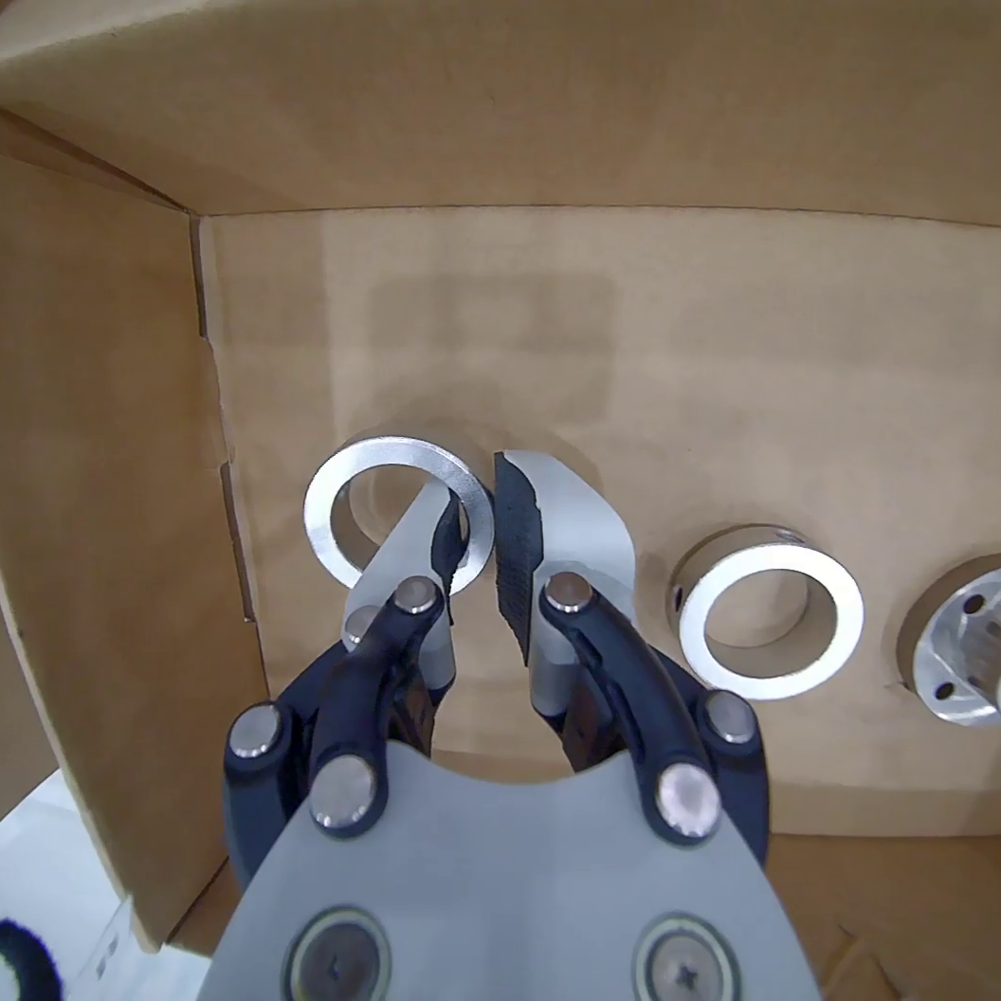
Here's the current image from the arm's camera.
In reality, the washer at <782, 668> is 0.05 m wide.
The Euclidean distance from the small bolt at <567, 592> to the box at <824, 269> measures 0.11 m.
